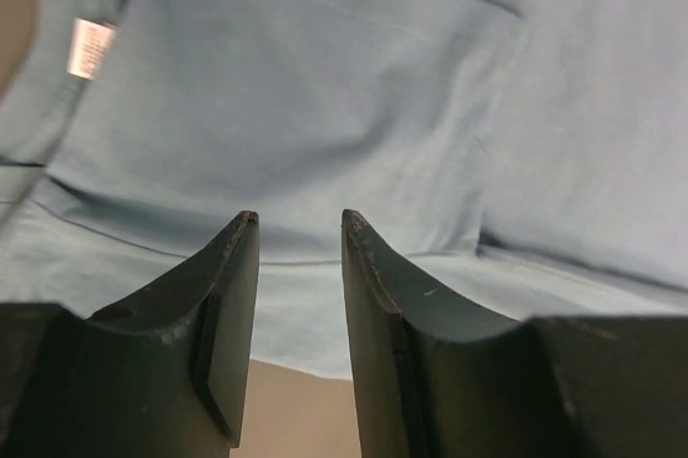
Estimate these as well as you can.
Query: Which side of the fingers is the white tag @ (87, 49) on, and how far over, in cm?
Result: left by 9.4 cm
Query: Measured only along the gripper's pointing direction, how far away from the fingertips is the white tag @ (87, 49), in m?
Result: 0.094 m
